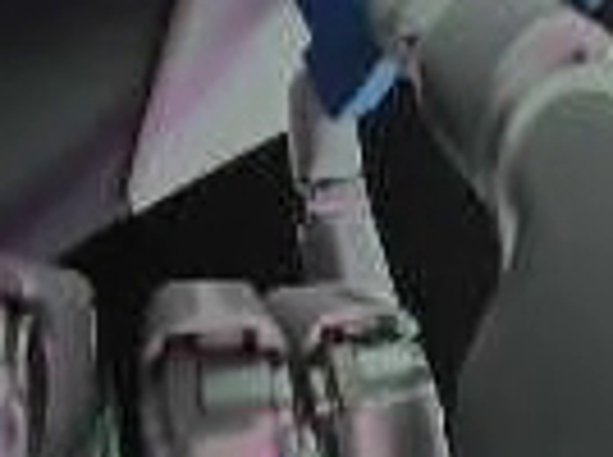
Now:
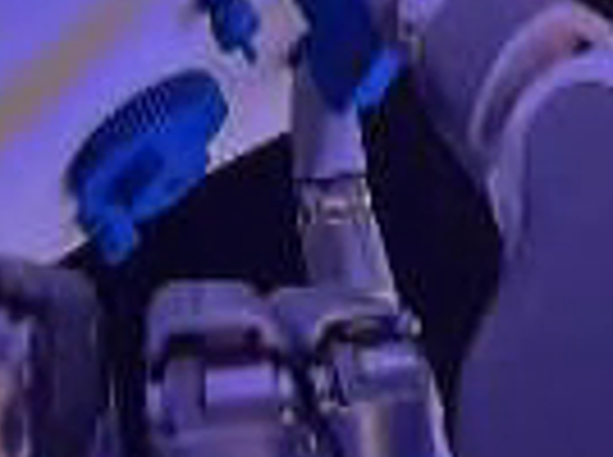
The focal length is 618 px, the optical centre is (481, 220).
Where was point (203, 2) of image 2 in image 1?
out of view
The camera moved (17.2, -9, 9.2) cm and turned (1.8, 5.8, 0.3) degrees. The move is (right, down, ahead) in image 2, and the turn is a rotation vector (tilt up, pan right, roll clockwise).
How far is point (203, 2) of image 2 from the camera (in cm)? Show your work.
Same point in image 1: out of view, so can't triangulate
Estimated depth ≈ 16.0 cm
